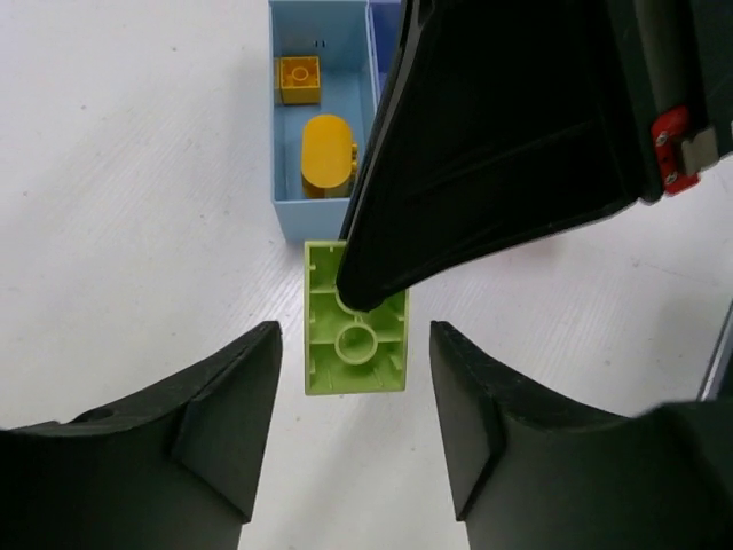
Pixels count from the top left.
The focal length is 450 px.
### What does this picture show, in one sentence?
A dark gripper reaches in from the upper right and touches a hollow green toy brick between two dark fingers at the bottom, with blue bins holding yellow-orange pieces on a white surface behind it.

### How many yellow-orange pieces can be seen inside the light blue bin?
There are two yellow-orange pieces in the light blue bin.

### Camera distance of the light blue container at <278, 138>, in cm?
About 32.9 cm from the camera.

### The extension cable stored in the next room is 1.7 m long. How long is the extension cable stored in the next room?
The extension cable is 1.7 m long.

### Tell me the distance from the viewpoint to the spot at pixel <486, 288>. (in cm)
It's about 35.8 cm away.

